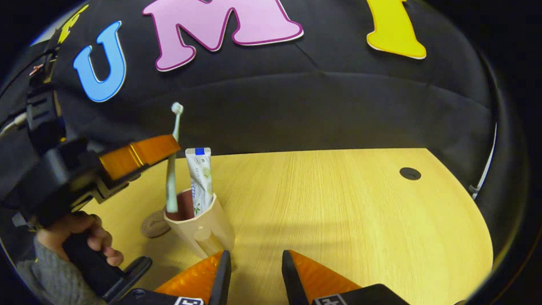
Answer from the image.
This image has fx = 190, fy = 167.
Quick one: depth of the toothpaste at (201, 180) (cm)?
Maybe 18.1 cm.
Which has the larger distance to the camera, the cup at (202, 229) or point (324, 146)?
Looks like point (324, 146).
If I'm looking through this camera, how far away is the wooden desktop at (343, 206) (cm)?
About 28.4 cm.
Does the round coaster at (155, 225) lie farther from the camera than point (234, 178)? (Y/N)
N
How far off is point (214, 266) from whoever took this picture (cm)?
It's 10.5 cm away.
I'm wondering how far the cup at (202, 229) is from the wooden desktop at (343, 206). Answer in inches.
Estimated: 9.0 in.
